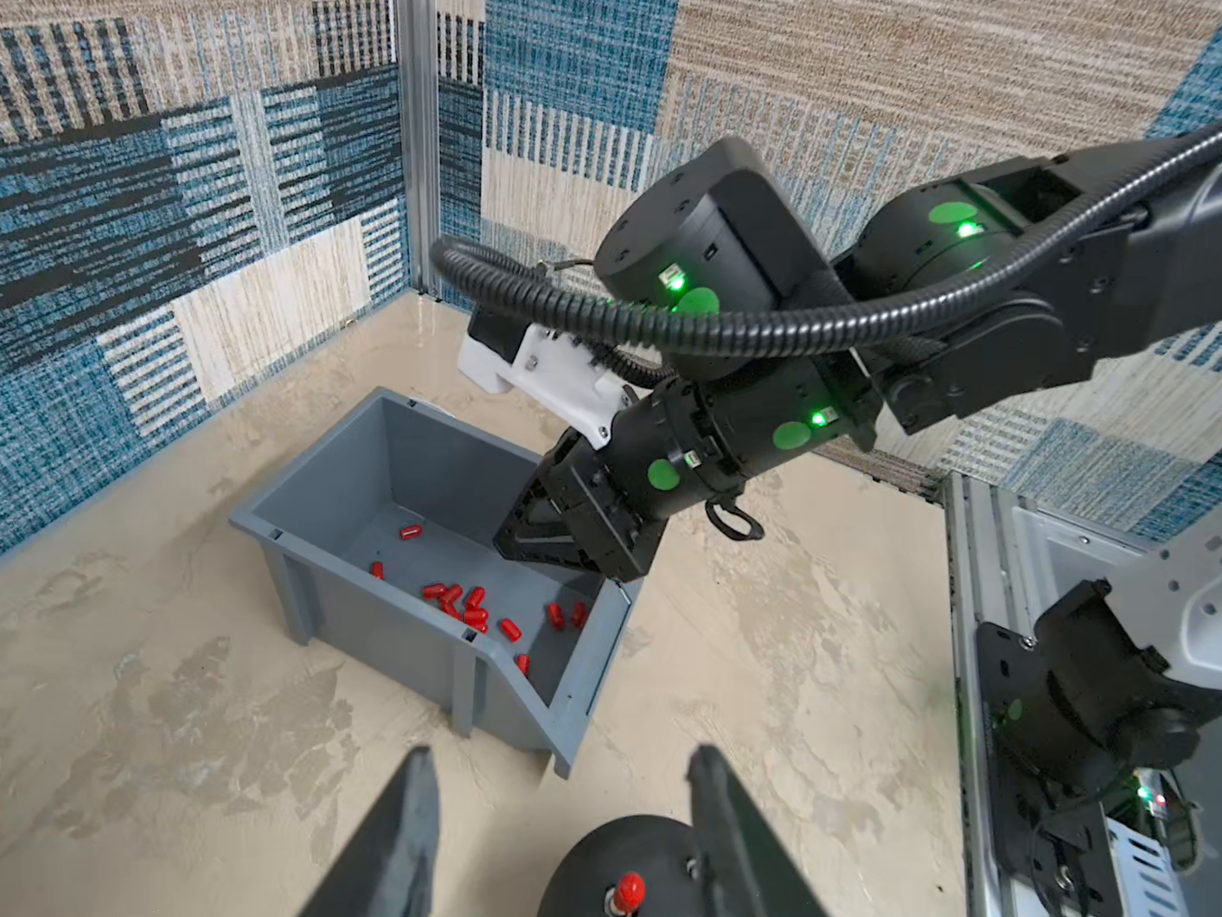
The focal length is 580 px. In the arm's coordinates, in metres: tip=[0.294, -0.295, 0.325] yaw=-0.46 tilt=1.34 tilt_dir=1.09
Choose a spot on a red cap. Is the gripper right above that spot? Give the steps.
Red cap: pixel (627, 897)
Going straight down, the gripper lands: below the image
Gap right in the image ≈ 0.043 m
Gap up in the image ≈ 0.032 m
Image right, in the arm's axes = (cos(yaw), sin(yaw)) = (cos(-0.46), sin(-0.46)) = (0.896, -0.444)
Image up, in the arm's axes = (-sin(yaw), cos(yaw)) = (0.444, 0.896)
Move = gap right * image right + gap up * image up = 0.043 * (0.896, -0.444) + 0.032 * (0.444, 0.896) = (0.053, 0.010) m
New position = tip + move = (0.294, -0.295) + (0.053, 0.010) = (0.347, -0.285) m
Distance to move = sqrt(0.053^2 + 0.010^2) = 0.054 m
Lined up (within 0.02 m)? 0.054 >= 0.02, so no
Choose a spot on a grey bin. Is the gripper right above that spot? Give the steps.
Grey bin: pixel (402, 468)
Going straight down, the gripper lands: below the image
Gap right in the image ≈ -0.120 m
Gap up in the image ≈ 0.333 m
Image right, in the arm's axes = (cos(yaw), sin(yaw)) = (cos(-0.46), sin(-0.46)) = (0.896, -0.444)
Image up, in the arm's axes = (-sin(yaw), cos(yaw)) = (0.444, 0.896)
Move = gap right * image right + gap up * image up = -0.120 * (0.896, -0.444) + 0.333 * (0.444, 0.896) = (0.040, 0.352) m
New position = tip + move = (0.294, -0.295) + (0.040, 0.352) = (0.334, 0.057) m
Distance to move = sqrt(0.040^2 + 0.352^2) = 0.354 m
Lined up (within 0.02 m)? 0.354 >= 0.02, so no
